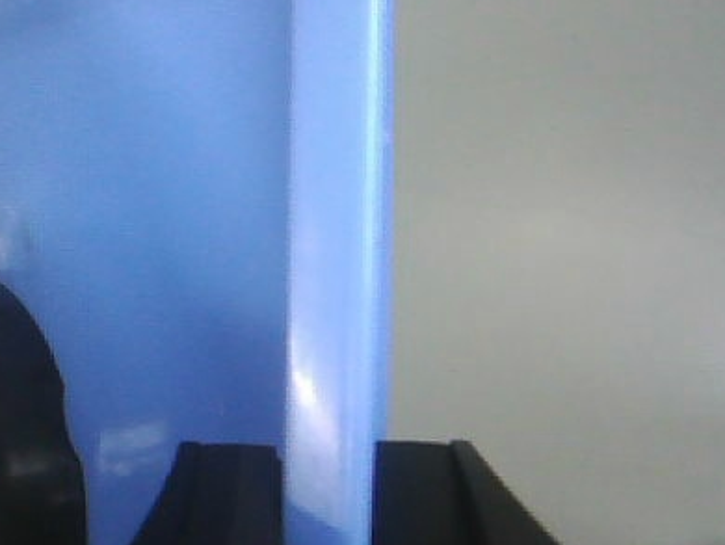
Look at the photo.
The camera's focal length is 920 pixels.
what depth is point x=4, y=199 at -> Around 10.0 in
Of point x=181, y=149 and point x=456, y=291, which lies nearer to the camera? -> Point x=181, y=149
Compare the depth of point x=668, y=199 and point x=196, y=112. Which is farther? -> Point x=668, y=199
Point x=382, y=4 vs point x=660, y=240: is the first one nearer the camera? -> Yes
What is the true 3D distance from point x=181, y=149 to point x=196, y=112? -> Around 0.4 in
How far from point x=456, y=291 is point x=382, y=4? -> Around 45.4 in
